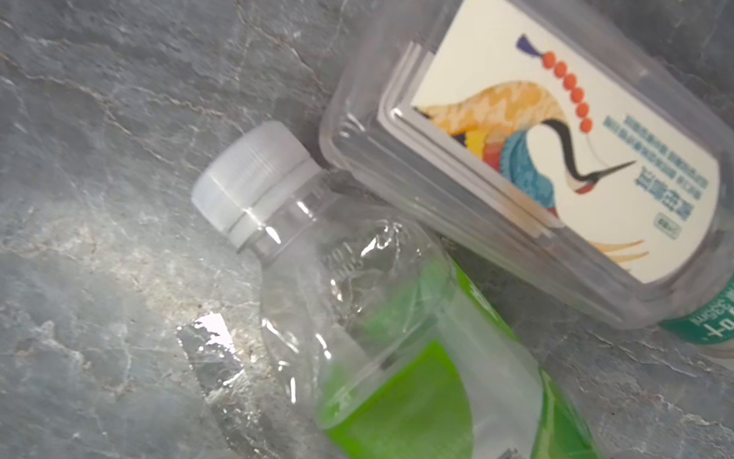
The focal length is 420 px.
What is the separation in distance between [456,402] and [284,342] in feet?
0.155

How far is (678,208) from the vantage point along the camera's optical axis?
91mm

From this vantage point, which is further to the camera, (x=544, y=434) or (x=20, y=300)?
(x=20, y=300)

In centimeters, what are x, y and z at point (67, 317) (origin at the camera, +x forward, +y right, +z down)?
(16.7, -10.7, 3.1)

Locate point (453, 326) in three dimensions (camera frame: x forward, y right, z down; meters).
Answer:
(0.101, 0.022, 0.023)

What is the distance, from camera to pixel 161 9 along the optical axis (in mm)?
147

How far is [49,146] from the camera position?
6.17 inches

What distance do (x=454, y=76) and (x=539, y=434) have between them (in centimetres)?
8.7

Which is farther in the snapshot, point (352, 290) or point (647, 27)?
point (647, 27)

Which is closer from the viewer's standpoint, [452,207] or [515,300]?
[452,207]

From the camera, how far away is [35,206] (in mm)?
160

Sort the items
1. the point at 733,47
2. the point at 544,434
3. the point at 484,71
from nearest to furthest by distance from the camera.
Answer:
the point at 484,71 → the point at 544,434 → the point at 733,47

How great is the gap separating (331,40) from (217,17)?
3.6 cm

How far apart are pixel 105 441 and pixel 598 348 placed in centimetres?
19.9

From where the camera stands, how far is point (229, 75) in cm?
14.9

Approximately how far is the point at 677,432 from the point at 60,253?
0.252 meters

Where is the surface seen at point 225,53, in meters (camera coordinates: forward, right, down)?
(0.148, -0.045, -0.054)

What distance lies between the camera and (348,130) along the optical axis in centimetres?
8.9

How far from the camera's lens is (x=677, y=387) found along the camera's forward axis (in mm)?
157

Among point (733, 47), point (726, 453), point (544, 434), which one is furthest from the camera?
point (726, 453)

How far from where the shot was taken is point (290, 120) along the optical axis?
15.0cm

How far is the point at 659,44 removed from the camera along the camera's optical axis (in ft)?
0.451

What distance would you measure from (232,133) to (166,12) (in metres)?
0.039
